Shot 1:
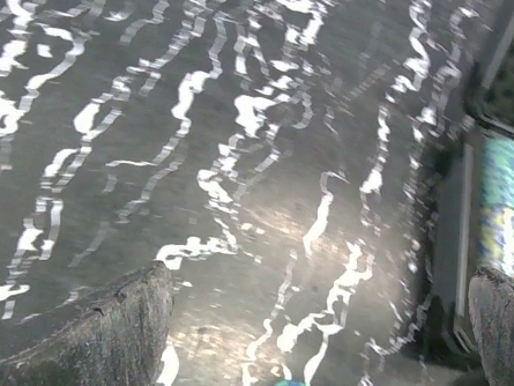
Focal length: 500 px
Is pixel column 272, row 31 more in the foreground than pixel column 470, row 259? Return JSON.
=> {"answer": false}
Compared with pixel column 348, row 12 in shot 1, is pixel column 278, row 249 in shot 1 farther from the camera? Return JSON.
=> {"answer": false}
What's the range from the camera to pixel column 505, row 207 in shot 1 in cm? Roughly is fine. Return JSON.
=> {"answer_cm": 39}
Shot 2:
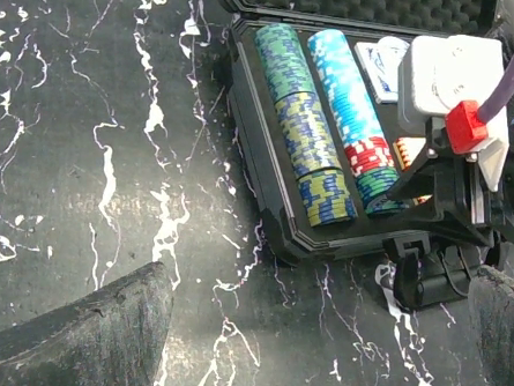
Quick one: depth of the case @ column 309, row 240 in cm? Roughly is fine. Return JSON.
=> {"answer_cm": 35}
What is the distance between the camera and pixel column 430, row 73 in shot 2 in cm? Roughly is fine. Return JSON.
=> {"answer_cm": 22}
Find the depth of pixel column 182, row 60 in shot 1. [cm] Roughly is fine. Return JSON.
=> {"answer_cm": 44}
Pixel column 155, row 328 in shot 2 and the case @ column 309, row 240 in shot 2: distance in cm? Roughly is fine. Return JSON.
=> {"answer_cm": 23}
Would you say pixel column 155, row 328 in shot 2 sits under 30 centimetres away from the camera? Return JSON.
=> {"answer": true}
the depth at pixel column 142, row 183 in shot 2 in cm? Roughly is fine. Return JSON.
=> {"answer_cm": 39}
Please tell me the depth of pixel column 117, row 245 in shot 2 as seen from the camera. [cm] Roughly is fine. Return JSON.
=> {"answer_cm": 36}
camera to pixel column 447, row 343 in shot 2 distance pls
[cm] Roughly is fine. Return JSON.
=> {"answer_cm": 42}
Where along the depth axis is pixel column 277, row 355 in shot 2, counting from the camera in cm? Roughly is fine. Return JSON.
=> {"answer_cm": 36}
